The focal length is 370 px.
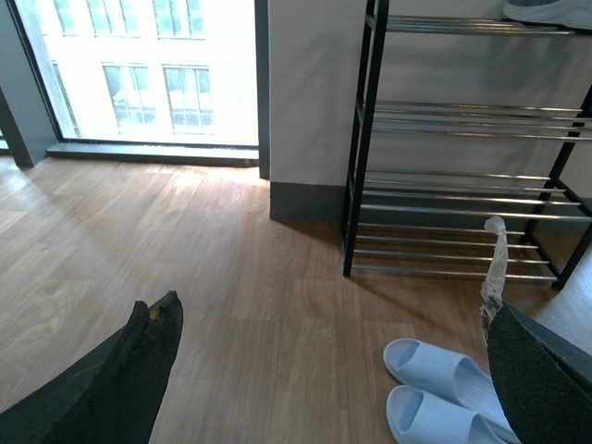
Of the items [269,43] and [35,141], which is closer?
[269,43]

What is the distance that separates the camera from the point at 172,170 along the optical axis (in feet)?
4.348

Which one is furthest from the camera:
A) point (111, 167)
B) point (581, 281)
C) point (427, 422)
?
point (111, 167)

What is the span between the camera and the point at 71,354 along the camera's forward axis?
0.669m

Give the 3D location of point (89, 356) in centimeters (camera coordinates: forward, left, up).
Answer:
(7.1, 4.0, -2.5)

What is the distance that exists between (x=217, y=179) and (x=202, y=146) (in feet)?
0.988

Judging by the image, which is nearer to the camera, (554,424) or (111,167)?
(554,424)

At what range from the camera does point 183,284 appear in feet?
2.699

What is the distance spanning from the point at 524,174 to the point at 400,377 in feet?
2.131

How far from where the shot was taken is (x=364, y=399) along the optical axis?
24.18 inches

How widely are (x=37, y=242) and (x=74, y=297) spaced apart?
0.908 ft

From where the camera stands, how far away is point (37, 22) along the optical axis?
1290 millimetres

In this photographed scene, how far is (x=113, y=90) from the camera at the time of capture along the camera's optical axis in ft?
4.860

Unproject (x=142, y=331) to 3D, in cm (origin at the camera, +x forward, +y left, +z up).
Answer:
(8.0, 3.3, -2.3)

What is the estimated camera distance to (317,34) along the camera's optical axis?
0.773m

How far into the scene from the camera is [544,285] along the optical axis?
0.835 meters

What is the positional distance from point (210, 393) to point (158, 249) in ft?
1.433

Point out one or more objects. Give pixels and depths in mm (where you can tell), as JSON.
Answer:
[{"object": "sneaker sole", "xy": [550, 10]}, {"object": "slides", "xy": [433, 361], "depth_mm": 611}]
